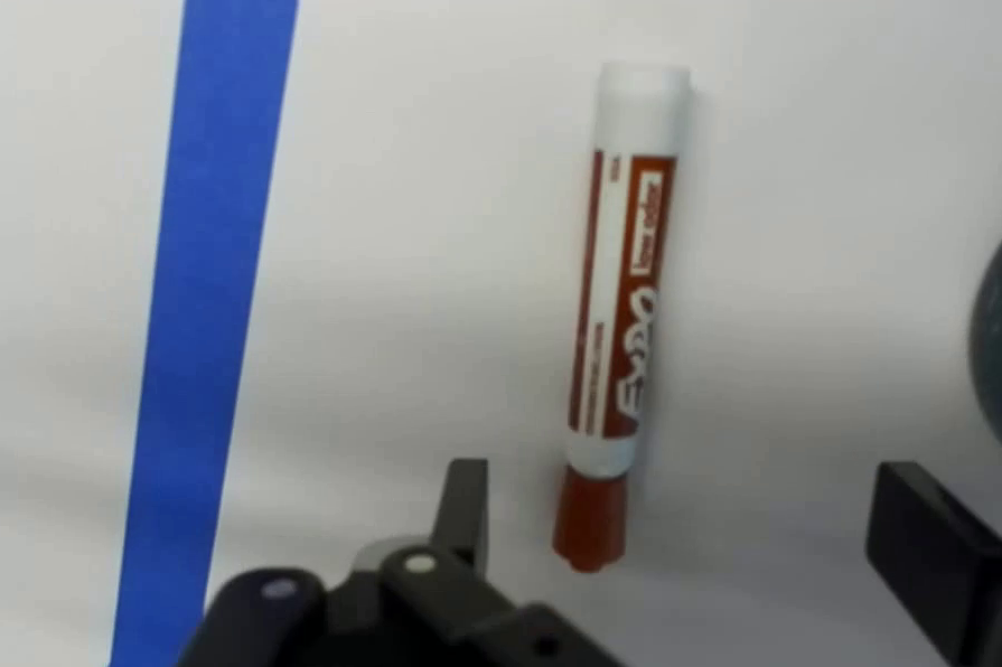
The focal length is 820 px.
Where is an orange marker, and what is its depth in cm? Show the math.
Pixel: (619, 303)
Opposite edges: (596, 571), (646, 68)
Size in pixels = √((646 − 596)² + (571 − 68)²) = 505 px
Real size ≈ 11.7 cm
Depth = focal length × real size / size in pixels = 820 × 11.7 / 505 = 19.0 cm
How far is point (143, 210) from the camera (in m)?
0.189
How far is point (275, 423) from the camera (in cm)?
20.7
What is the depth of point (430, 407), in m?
0.204
